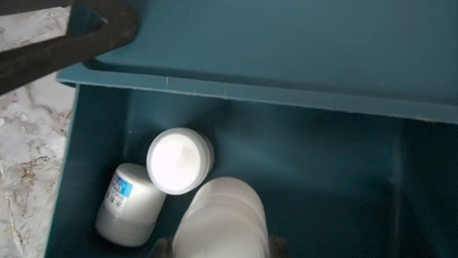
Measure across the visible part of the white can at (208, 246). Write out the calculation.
Real size ≈ 3.1 cm
Endpoints: (172, 248), (268, 243)
Apparent size = √((268 − 172)² + (248 − 243)²) = 96 px
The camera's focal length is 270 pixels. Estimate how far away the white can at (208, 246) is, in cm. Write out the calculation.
Distance from the camera = focal length × real size / apparent size = 270 × 3.1 / 96 = 8.7 cm
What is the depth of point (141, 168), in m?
0.162
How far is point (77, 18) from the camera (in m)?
0.117
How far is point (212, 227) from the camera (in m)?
0.087
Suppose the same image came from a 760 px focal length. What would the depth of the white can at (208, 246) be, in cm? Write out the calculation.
Distance from the camera = focal length × real size / apparent size = 760 × 3.1 / 96 = 24.5 cm
